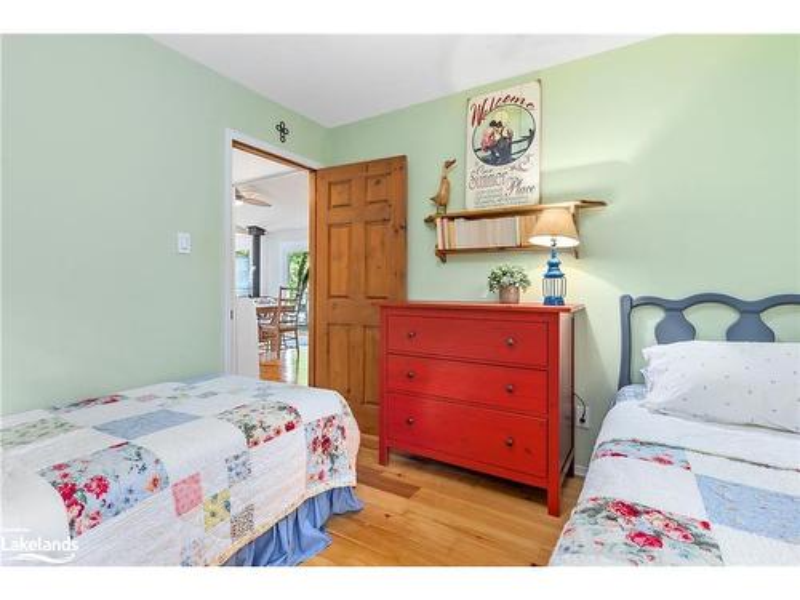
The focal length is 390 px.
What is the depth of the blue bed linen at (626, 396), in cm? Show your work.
Opposite edges: (612, 400), (645, 394)
Actual size ≈ 15.9 cm
Apparent size = √((645 - 612)² + (400 - 394)²) = 34 px
Distance from the camera = focal length × actual size / apparent size = 390 × 15.9 / 34 = 182.4 cm
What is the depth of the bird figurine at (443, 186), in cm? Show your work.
Opposite edges: (447, 159), (437, 213)
Actual size ≈ 36.7 cm
Apparent size = √((447 - 437)² + (213 - 159)²) = 55 px
Distance from the camera = focal length × actual size / apparent size = 390 × 36.7 / 55 = 260.2 cm
